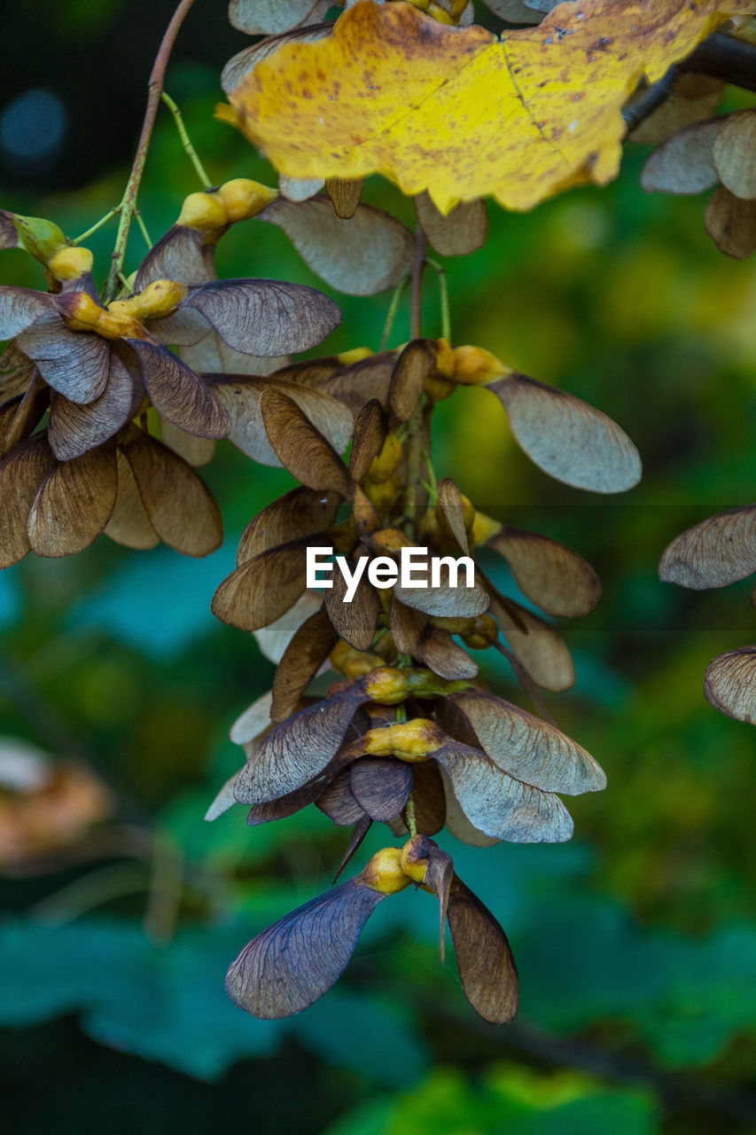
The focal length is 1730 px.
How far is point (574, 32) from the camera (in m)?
0.347
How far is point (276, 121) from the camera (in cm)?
34.0
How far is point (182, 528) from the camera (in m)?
0.411
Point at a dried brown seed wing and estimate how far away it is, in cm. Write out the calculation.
Position in the image: (301, 952)
Edges: (239, 1007), (372, 890)
Apparent size = sqrt((372 - 239)**2 + (1007 - 890)**2) = 177 px
Physical size ~ 3.5 cm
Depth = focal length * physical size / apparent size = 1730 * 3.5 / 177 = 34.2 cm
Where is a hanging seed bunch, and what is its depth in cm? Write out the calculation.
Position in the image: (407, 656)
Edges: (310, 1002), (435, 344)
Apparent size = sqrt((435 - 310)**2 + (1002 - 344)**2) = 670 px
Physical size ~ 14.6 cm
Depth = focal length * physical size / apparent size = 1730 * 14.6 / 670 = 37.7 cm
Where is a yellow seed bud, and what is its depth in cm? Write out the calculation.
Position in the image: (151, 301)
Edges: (112, 312), (187, 290)
Apparent size = sqrt((187 - 112)**2 + (312 - 290)**2) = 78 px
Physical size ~ 1.7 cm
Depth = focal length * physical size / apparent size = 1730 * 1.7 / 78 = 37.7 cm
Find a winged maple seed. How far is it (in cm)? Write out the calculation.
Position in the image: (339, 928)
Edges: (233, 963), (496, 922)
Apparent size = sqrt((496 - 233)**2 + (963 - 922)**2) = 266 px
Physical size ~ 5.3 cm
Depth = focal length * physical size / apparent size = 1730 * 5.3 / 266 = 34.5 cm
